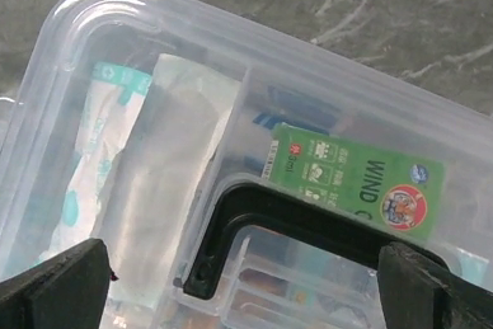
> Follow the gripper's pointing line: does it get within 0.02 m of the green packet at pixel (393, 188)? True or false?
False
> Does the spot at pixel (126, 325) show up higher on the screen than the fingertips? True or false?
False
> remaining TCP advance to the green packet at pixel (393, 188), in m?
0.021 m
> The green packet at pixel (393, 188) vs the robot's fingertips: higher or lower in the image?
Higher
